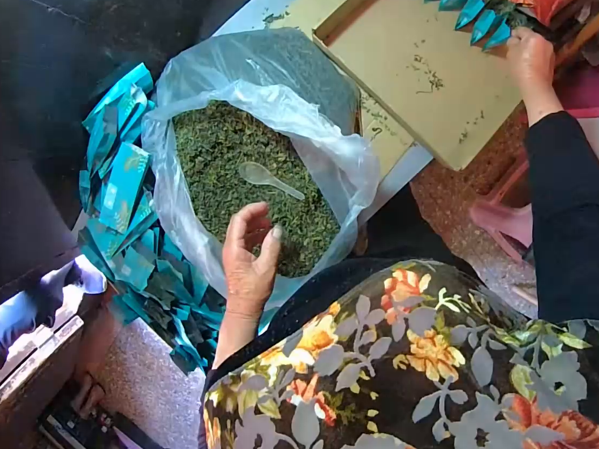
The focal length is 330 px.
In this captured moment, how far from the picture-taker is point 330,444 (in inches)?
6.32

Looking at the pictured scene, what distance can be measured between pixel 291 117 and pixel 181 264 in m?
0.32

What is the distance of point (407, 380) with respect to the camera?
0.535 feet

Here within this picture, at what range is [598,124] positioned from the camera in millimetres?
558

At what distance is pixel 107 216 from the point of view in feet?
1.58

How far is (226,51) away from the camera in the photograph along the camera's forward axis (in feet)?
1.47

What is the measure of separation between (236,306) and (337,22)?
0.47 meters

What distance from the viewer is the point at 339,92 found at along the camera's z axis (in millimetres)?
480

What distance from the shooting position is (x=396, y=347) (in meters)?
0.18

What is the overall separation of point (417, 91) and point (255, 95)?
1.023ft

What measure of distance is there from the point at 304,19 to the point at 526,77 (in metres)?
0.38

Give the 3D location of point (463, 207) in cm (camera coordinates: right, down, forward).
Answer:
(59.2, -5.7, 109.8)

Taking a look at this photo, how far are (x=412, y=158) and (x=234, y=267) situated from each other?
14.26 inches

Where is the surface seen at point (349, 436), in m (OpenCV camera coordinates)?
(0.019, 0.120, 0.159)

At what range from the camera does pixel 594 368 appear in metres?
0.11

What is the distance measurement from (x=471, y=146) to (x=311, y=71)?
12.12 inches

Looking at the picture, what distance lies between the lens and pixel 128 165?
17.64 inches

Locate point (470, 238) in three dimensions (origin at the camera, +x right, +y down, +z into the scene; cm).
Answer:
(64.3, 5.9, 113.9)
